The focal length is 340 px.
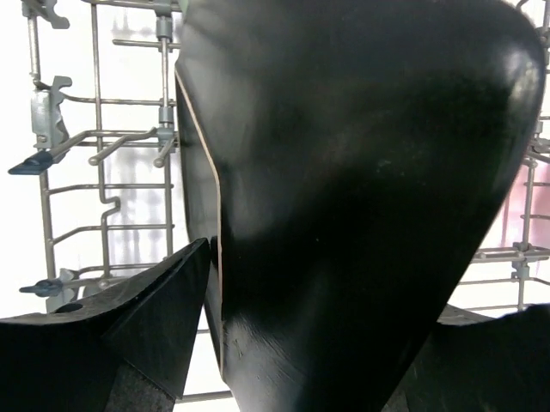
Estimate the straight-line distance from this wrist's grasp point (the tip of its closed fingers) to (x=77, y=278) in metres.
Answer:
0.159

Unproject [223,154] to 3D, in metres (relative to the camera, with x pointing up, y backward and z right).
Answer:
(0.016, -0.106, -0.018)

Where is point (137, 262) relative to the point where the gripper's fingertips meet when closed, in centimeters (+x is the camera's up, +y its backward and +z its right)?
(-2.9, -12.8, -11.3)

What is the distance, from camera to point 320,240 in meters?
0.073

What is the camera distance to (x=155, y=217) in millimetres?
274

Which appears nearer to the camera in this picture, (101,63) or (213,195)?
(213,195)

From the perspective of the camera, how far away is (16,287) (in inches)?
10.42

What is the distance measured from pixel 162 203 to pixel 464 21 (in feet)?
0.842

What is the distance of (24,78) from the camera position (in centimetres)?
24.5

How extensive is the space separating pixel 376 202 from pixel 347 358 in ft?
0.122

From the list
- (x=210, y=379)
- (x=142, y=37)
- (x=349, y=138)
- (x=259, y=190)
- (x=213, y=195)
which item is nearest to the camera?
(x=349, y=138)

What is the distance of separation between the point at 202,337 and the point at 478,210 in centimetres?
29.0

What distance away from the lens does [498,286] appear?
34.7cm

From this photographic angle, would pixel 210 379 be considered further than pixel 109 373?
Yes

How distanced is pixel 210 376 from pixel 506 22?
0.330 metres

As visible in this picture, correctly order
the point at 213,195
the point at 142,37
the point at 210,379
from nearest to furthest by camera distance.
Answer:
the point at 213,195 → the point at 142,37 → the point at 210,379

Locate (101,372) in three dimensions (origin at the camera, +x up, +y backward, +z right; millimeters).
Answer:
(-32, -62, -34)

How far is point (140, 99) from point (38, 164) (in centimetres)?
11.6

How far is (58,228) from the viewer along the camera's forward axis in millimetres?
264

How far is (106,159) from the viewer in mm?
261

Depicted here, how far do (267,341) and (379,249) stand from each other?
0.181ft

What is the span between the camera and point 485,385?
42 mm

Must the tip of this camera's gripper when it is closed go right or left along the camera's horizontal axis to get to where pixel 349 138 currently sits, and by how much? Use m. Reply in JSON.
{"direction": "right", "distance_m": 0.018}

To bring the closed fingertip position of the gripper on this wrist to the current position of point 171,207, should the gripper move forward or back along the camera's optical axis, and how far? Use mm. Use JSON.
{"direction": "forward", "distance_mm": 120}

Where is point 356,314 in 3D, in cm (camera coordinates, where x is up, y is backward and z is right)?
(-2.3, -6.9, 1.5)

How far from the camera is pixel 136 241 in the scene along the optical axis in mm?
274

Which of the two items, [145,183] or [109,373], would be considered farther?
[145,183]
